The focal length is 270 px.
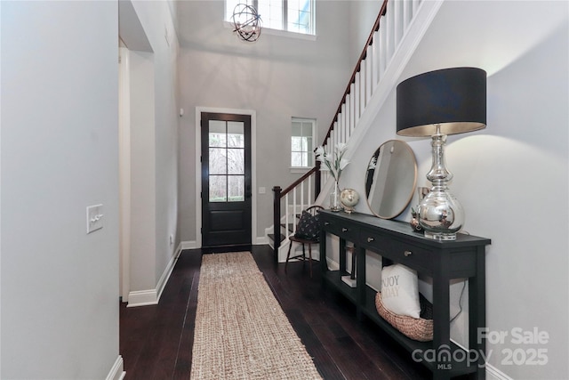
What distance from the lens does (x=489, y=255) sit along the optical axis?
5.29ft

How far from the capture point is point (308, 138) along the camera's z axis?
18.2 feet

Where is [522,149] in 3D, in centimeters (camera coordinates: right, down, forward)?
(127, -21, 143)

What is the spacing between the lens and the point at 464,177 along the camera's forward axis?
177 cm

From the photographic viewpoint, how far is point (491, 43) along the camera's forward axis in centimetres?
161

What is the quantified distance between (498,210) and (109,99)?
236 centimetres

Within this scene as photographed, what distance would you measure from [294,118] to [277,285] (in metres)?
3.41

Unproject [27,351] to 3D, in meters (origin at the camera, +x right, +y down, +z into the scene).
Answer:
(-0.86, 0.54, 0.89)

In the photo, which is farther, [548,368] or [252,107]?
[252,107]

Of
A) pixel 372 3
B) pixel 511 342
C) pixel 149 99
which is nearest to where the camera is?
pixel 511 342

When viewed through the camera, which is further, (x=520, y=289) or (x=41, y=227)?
(x=520, y=289)

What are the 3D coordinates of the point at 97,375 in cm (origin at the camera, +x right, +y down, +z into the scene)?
(-99, 97, 141)

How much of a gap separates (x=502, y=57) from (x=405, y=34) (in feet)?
3.23

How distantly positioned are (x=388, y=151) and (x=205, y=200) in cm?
340

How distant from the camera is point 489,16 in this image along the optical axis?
1.62 meters

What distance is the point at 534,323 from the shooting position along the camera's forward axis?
54.5 inches

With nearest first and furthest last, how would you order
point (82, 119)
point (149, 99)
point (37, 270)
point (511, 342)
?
point (37, 270)
point (82, 119)
point (511, 342)
point (149, 99)

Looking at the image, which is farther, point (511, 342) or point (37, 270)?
point (511, 342)

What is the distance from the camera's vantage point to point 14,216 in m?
0.83

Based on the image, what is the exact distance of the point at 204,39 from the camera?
190 inches

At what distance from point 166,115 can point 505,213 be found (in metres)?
3.57

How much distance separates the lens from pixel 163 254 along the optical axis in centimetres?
317

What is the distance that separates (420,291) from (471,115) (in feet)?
4.71
